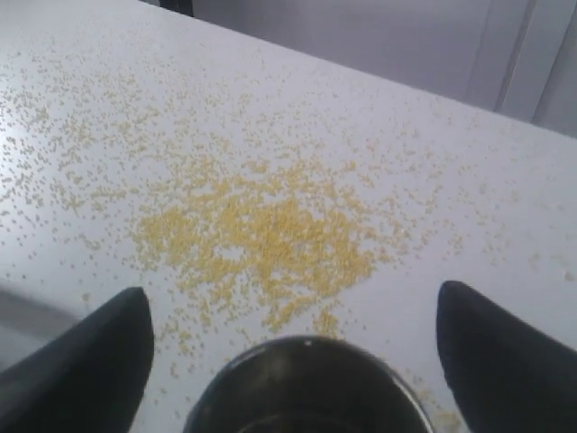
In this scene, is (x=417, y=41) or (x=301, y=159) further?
(x=417, y=41)

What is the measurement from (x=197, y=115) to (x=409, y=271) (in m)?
0.234

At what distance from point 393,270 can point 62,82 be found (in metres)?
0.362

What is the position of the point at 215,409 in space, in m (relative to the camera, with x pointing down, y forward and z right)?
(0.066, 0.139, -0.022)

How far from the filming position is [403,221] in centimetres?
30.6

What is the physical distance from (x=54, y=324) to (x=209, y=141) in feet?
0.610

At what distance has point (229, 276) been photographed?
264mm

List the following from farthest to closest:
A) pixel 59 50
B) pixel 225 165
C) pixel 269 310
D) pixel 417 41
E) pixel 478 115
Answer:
pixel 417 41
pixel 59 50
pixel 478 115
pixel 225 165
pixel 269 310

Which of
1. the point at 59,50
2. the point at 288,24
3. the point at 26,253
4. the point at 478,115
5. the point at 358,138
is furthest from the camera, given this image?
the point at 288,24

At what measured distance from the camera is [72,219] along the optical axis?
0.295 m

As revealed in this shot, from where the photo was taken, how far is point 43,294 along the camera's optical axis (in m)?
0.249

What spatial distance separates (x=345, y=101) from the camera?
430mm

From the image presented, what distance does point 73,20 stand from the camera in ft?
1.830

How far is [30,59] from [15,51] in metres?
0.030

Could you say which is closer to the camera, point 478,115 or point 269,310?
point 269,310

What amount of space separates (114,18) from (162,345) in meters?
0.480

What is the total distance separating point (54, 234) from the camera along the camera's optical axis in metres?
0.284

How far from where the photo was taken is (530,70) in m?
0.799

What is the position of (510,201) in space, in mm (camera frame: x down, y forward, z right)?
(3, 327, 163)

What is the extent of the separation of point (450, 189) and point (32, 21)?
52.8 cm

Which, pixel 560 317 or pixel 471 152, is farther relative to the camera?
pixel 471 152

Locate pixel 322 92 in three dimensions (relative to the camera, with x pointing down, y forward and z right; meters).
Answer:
(-0.105, 0.443, 0.035)

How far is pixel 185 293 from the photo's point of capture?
0.834ft
